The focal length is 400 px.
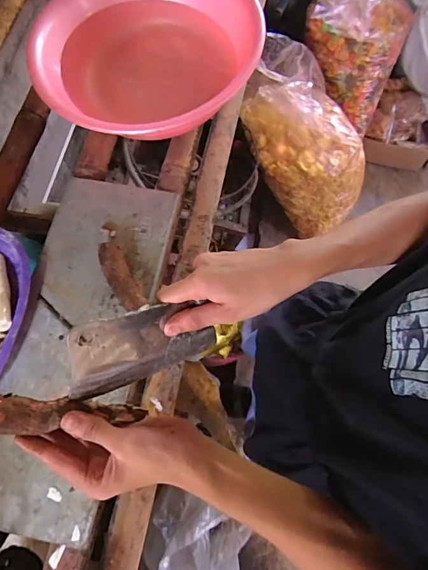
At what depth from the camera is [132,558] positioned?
1.848 feet

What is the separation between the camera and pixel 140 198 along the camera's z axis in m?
0.70

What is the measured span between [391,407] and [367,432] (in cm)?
4.0

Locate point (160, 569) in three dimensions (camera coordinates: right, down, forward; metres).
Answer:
(-0.136, 0.724, 1.093)

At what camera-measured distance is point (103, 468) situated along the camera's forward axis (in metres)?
0.37

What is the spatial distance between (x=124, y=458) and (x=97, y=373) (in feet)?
0.25

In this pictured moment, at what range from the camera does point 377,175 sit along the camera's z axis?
1730 mm

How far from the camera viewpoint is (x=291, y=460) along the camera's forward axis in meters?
0.53

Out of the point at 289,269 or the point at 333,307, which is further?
the point at 333,307

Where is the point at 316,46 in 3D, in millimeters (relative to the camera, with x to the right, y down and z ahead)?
(382, -893, 1413)

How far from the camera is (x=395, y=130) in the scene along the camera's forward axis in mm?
1643

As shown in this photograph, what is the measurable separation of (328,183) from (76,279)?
1.01 m

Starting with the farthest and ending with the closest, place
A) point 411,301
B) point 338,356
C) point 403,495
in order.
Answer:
point 338,356 > point 411,301 > point 403,495

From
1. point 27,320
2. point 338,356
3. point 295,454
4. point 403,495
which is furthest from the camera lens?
point 27,320

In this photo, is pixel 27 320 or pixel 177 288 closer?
pixel 177 288

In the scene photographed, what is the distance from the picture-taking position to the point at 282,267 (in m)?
0.38

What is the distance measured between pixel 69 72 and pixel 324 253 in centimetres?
57.9

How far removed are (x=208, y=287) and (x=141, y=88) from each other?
580 mm

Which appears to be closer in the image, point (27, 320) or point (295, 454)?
point (295, 454)

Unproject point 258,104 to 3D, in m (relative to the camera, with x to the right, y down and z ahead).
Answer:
(0.151, -0.618, 1.310)

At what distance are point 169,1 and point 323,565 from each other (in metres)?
0.93

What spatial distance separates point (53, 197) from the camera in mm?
1581

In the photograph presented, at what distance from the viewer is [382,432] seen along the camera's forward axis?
32.6cm
